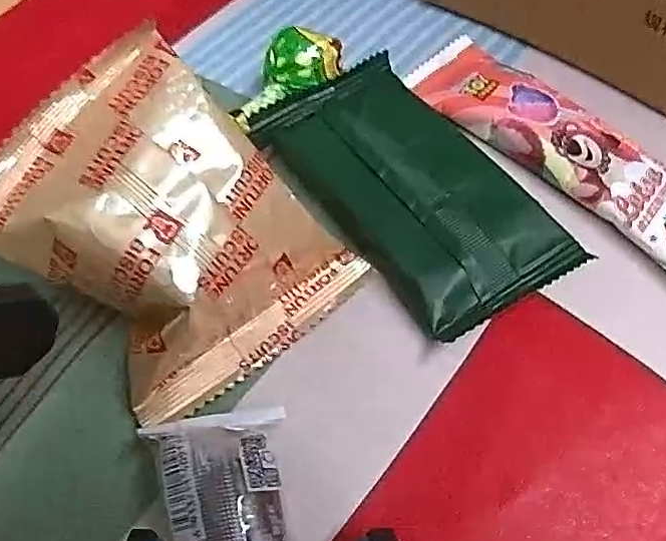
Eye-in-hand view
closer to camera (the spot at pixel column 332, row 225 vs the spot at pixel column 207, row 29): the spot at pixel column 332, row 225
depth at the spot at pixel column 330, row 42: 181 mm
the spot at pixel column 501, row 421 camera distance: 140 mm
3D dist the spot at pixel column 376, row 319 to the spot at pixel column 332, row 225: 30 mm
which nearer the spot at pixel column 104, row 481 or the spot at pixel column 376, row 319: the spot at pixel column 104, row 481
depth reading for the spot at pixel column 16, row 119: 201 mm
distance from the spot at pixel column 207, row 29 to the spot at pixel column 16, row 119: 78 mm
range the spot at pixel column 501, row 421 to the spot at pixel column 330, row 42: 119 mm
